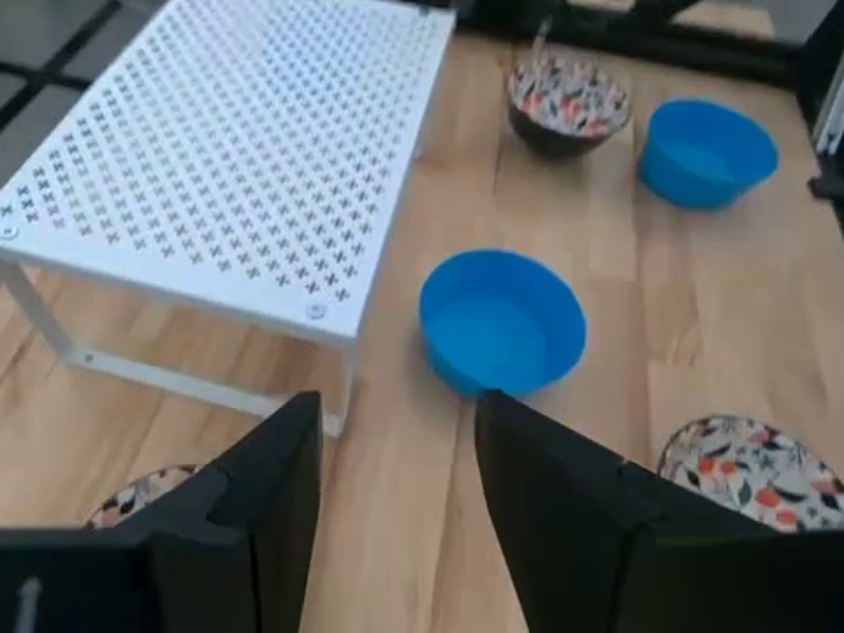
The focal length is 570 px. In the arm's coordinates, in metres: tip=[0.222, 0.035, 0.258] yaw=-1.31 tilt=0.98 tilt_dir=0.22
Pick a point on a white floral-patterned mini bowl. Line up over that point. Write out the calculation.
White floral-patterned mini bowl: pixel (730, 458)
Where the gripper would land: (344, 631)
Gap right in the picture ≈ 0.254 m
Gap up in the picture ≈ 0.100 m
Picture right, in the arm's axes = (cos(yaw), sin(yaw)) = (cos(-1.31), sin(-1.31)) = (0.258, -0.966)
Picture up, in the arm's axes = (-sin(yaw), cos(yaw)) = (0.966, 0.258)
Move = gap right × picture right + gap up × picture up = 0.254 × (0.258, -0.966) + 0.100 × (0.966, 0.258) = (0.162, -0.220) m
New position = tip + move = (0.222, 0.035) + (0.162, -0.220) = (0.384, -0.185) m
Length of the move = √(0.162² + (-0.220)²) = 0.273 m
Lined up already (within 0.02 m)? 0.273 ≥ 0.02, so no
